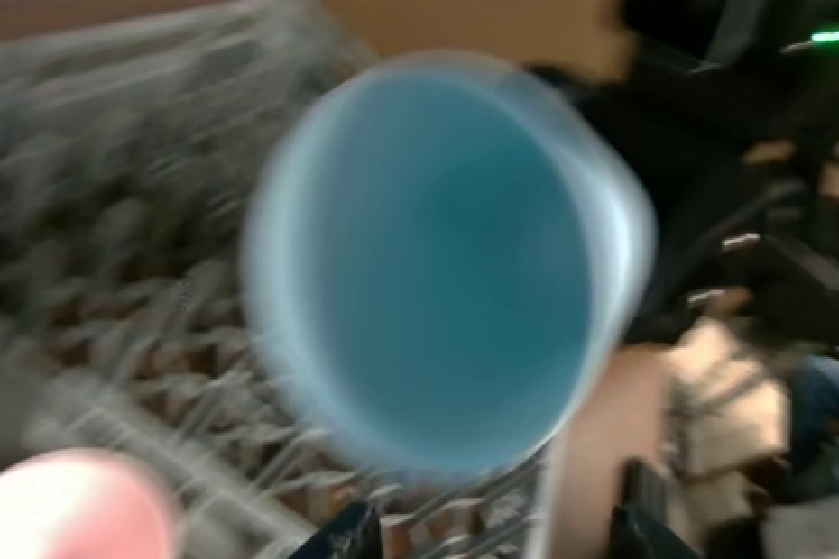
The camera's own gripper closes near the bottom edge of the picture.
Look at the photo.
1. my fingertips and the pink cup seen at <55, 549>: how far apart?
about 225 mm
